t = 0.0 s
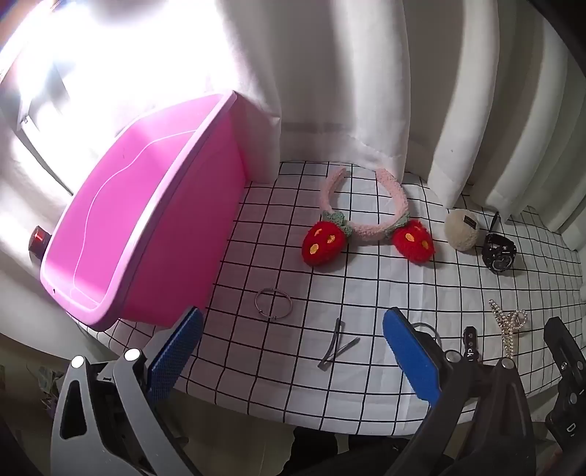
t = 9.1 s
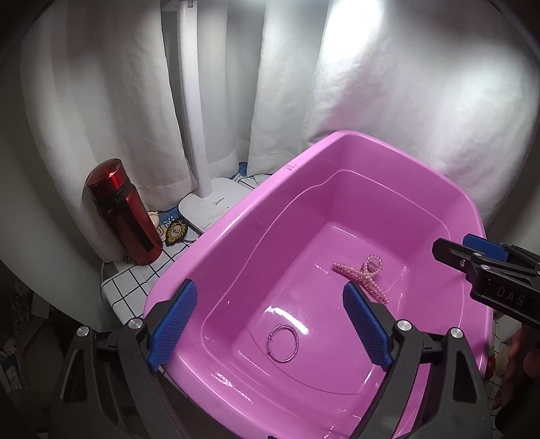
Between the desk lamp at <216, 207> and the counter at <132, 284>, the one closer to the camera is the counter.
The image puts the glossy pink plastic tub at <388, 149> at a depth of 26.0 cm.
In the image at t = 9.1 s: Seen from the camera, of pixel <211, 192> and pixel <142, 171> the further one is pixel <211, 192>.
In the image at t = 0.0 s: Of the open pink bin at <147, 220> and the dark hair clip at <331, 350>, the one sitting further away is the dark hair clip.
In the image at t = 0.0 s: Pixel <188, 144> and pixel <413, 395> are 40.4 cm apart.
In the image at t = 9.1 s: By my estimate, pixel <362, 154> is 28.8 cm from the camera.
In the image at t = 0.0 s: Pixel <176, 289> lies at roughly 22.8 cm from the camera.
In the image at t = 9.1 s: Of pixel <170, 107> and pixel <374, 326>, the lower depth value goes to pixel <374, 326>.
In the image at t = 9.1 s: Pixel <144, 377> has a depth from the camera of 4.4 cm.
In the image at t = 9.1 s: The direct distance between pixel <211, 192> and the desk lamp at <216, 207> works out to 4.1 cm.
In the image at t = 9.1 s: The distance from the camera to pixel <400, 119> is 25.6 cm.
